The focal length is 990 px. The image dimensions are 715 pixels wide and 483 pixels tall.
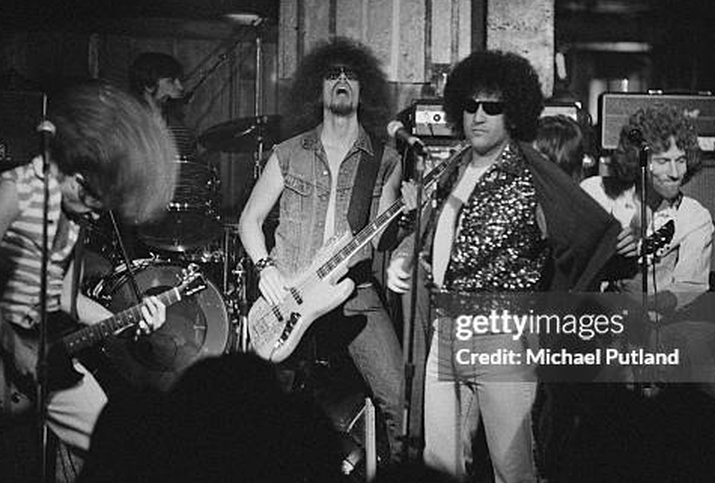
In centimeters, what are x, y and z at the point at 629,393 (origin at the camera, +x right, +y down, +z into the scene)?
(145, 81, 527)

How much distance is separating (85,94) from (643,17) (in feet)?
23.4

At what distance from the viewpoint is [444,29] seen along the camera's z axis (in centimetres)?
635

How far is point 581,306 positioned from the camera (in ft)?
13.6

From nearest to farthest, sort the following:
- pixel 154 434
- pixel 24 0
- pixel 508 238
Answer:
pixel 508 238 → pixel 154 434 → pixel 24 0

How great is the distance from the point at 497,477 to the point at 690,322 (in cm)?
175

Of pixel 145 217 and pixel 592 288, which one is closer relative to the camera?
pixel 592 288

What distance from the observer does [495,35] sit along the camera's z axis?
6.41 m

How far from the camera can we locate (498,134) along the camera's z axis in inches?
157

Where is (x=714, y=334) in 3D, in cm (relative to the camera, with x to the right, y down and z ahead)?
(183, 48, 508)

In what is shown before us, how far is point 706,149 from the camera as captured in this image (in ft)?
19.7

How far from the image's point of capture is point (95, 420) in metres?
3.97

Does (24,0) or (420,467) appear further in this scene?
(24,0)

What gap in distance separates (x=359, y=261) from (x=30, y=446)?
72.9 inches

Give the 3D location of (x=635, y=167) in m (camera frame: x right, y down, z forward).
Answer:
(1.41, -0.37, 5.01)

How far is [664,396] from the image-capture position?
5198 millimetres

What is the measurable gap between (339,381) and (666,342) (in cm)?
180

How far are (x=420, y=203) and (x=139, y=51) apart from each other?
4.86 metres

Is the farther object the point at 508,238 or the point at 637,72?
the point at 637,72

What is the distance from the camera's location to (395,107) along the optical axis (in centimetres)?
636

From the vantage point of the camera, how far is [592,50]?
33.2 ft

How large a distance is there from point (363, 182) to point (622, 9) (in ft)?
19.8

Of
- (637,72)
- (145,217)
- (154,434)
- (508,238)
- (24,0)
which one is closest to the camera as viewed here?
(508,238)
